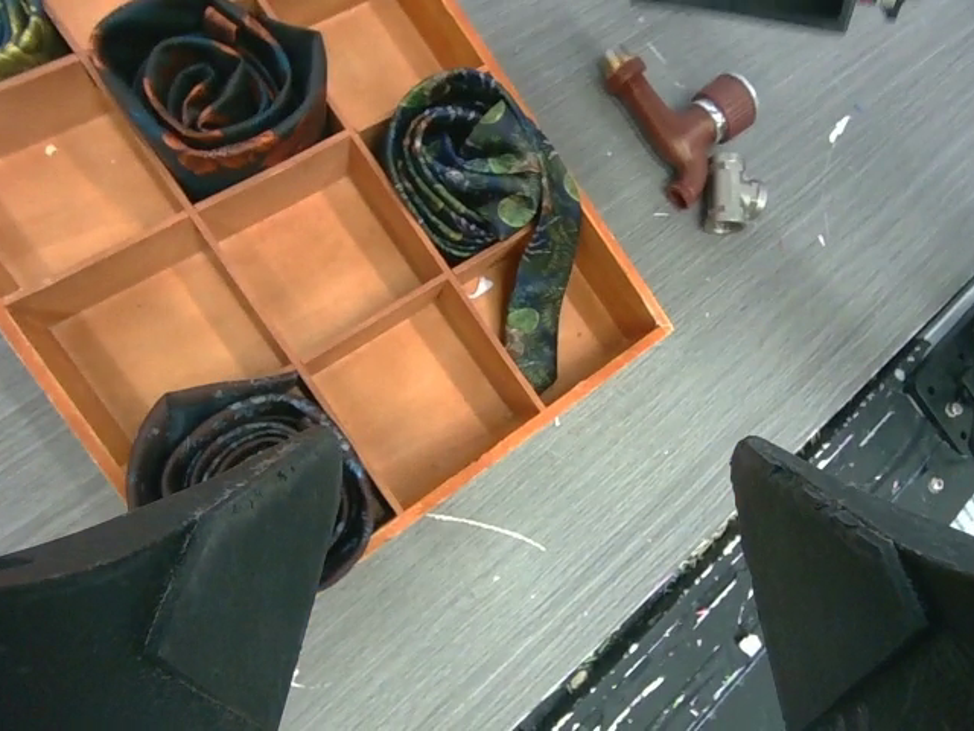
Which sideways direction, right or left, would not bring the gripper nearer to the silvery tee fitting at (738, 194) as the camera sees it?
left
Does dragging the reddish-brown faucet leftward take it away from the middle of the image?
no
